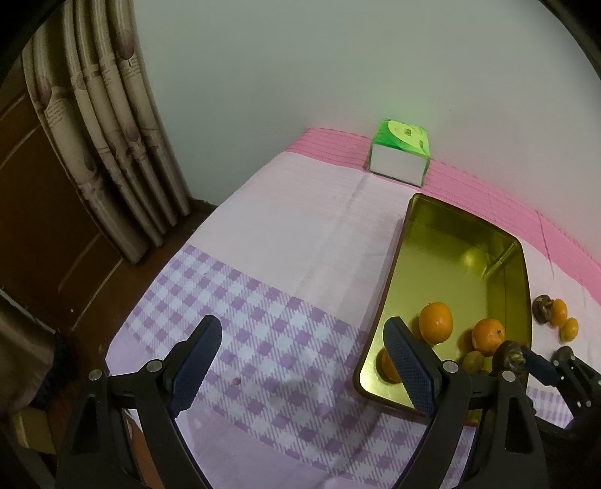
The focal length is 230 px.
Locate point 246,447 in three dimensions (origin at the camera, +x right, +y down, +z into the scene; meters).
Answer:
(-0.047, 0.165, 0.144)

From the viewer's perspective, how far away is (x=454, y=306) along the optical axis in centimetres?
21.3

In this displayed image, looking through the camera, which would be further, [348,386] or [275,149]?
[275,149]

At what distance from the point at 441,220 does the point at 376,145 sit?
15.1 centimetres

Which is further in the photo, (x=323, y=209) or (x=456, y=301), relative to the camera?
(x=323, y=209)

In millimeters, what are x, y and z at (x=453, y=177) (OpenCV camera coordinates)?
(290, -149, 356)

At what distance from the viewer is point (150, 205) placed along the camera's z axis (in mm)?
816

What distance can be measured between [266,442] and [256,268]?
17.9 cm

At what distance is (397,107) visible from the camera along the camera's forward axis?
0.35 meters

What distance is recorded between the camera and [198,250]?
0.27m

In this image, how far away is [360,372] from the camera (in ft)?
0.47

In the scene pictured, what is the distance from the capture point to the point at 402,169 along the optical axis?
325 mm

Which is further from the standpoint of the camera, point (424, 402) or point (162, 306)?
point (162, 306)

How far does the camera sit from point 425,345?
8.1cm

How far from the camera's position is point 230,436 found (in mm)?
149

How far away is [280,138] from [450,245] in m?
0.48

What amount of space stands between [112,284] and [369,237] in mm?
1176
